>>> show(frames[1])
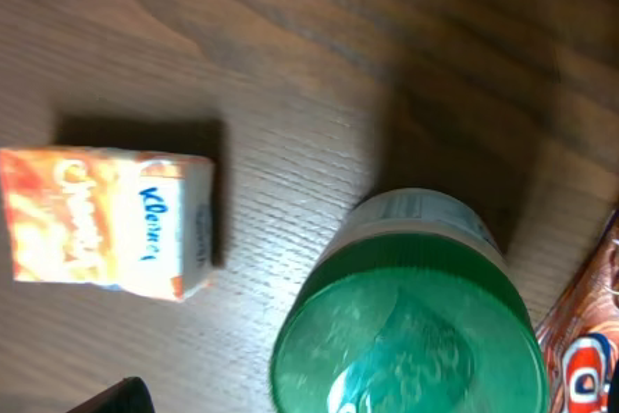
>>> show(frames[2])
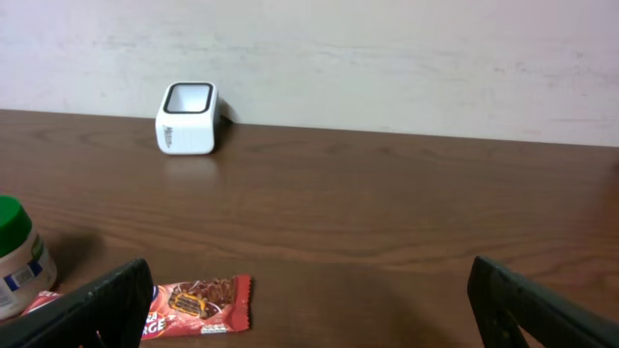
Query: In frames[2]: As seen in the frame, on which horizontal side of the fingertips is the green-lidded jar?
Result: left
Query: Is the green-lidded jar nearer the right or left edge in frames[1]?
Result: right
